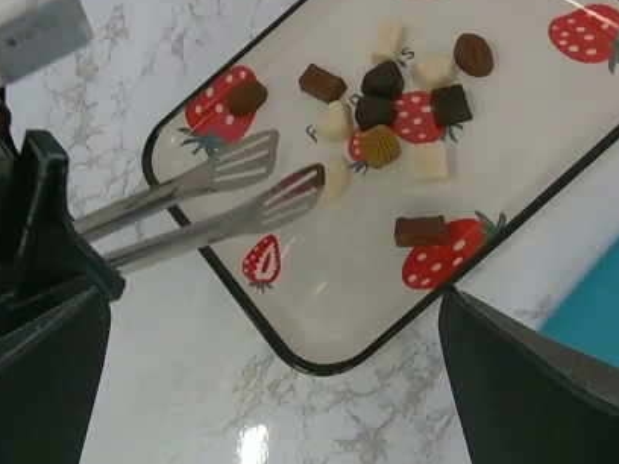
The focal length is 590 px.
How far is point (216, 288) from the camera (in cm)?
46.0
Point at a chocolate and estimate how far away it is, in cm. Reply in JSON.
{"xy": [319, 84], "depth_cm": 47.4}
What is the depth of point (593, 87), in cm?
41.9
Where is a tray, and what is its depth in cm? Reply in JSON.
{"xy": [329, 290], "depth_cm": 42.8}
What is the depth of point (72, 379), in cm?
12.4
